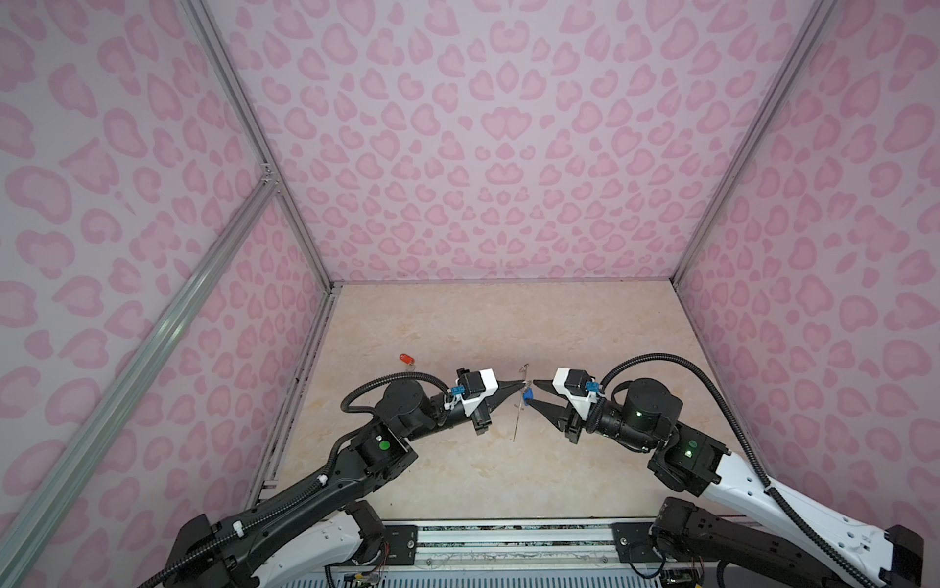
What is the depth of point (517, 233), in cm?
112.0
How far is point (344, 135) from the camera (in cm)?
89.6
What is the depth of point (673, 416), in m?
0.483
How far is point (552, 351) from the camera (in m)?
1.053
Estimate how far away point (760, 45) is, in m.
0.760
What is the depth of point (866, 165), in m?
0.653
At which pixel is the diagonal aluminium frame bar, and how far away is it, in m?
(266, 186), 0.900 m
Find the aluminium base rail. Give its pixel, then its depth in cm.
(572, 546), 76.2 cm
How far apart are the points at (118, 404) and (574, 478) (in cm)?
83.3
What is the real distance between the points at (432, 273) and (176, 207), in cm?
69.3
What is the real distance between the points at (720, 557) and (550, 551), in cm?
30.2
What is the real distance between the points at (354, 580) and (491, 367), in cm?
55.7
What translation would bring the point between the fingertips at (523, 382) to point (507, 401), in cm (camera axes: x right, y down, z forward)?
-2.5, 3.3, 1.1
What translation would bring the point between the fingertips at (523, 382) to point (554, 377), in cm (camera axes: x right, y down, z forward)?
4.1, -2.0, -6.2
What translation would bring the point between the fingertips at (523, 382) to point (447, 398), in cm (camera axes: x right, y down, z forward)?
-11.7, 0.2, -10.3
